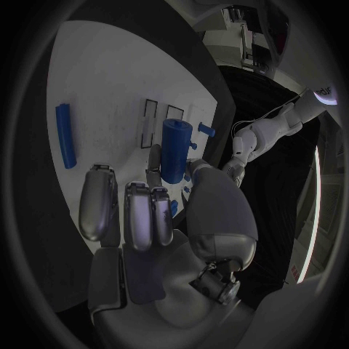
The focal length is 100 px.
distance from camera to the point at (217, 116)? Give it in inches.
Answer:
That's 12.8in.
Distance from camera: which is greater, the point at (189, 83) or the point at (256, 192)?
Answer:
I think the point at (256, 192).
dist the point at (217, 116) to the point at (212, 96)? Give it in inches.
Answer:
My estimate is 3.7in.
